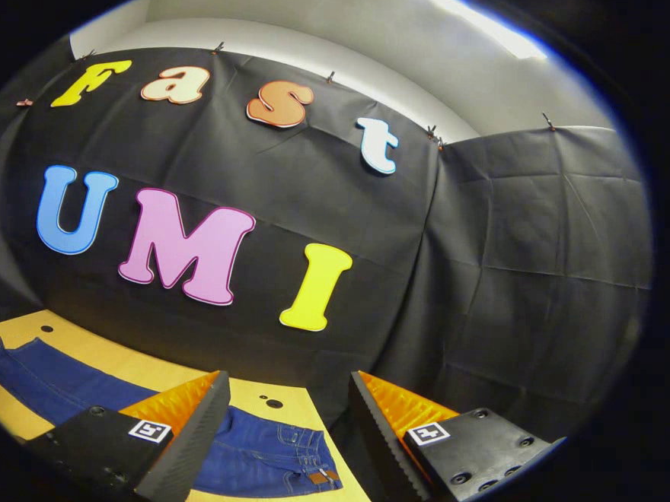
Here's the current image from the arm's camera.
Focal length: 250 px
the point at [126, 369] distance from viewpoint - 42 centimetres
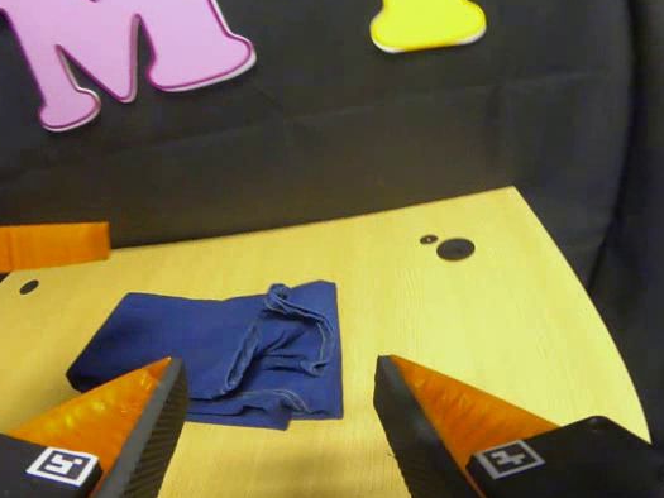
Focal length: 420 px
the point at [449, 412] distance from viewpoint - 11 centimetres
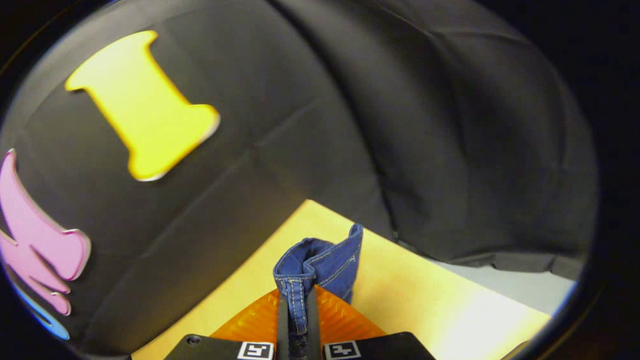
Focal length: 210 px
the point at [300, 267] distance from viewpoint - 15 centimetres
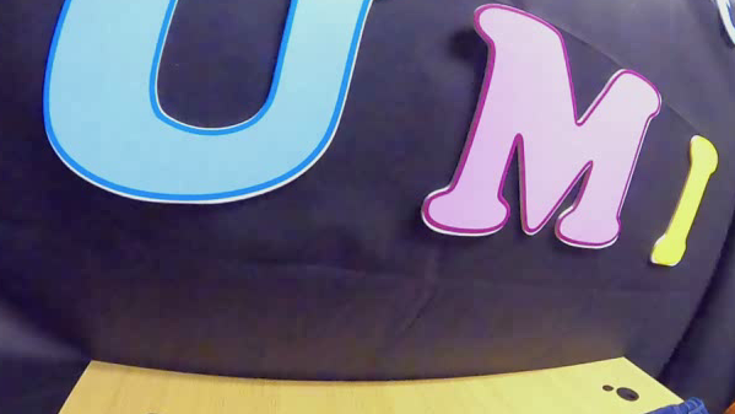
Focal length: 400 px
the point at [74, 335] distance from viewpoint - 39 centimetres
